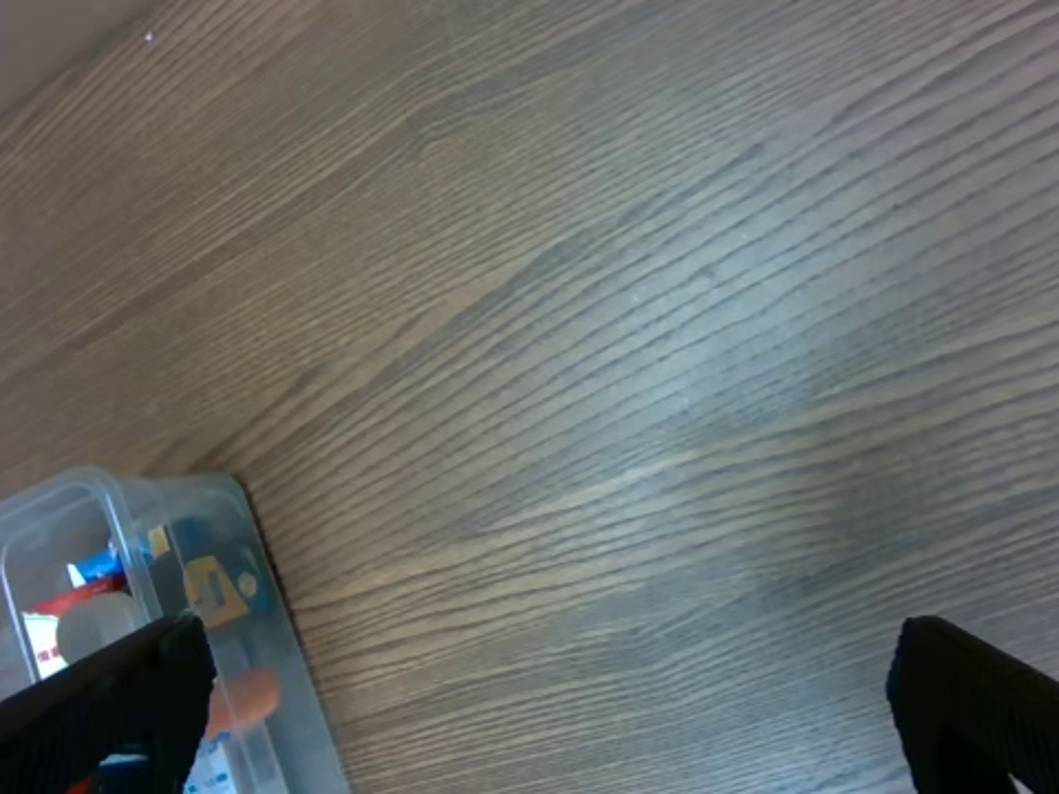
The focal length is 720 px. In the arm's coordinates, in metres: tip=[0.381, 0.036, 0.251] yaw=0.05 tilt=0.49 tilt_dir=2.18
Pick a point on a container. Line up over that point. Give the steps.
Container: at (177, 526)
Going straight down, the gripper lands at: (692, 458)
Offset right in the image ~ -0.251 m
Offset up in the image ~ -0.037 m
Image right, in the arm's axes = (cos(yaw), sin(yaw)) = (cos(0.05), sin(0.05)) = (0.999, 0.050)
Image up, in the arm's axes = (-sin(yaw), cos(yaw)) = (-0.050, 0.999)
Move = offset right * image right + offset up * image up = -0.251 * (0.999, 0.050) + (-0.037) * (-0.050, 0.999) = (-0.249, -0.050) m
Goal = tip + move = (0.381, 0.036) + (-0.249, -0.050) = (0.132, -0.014) m
Distance to move = sqrt((-0.249)**2 + (-0.050)**2) = 0.254 m
Lined up to begin with (within 0.02 m)? 0.254 >= 0.02, so no
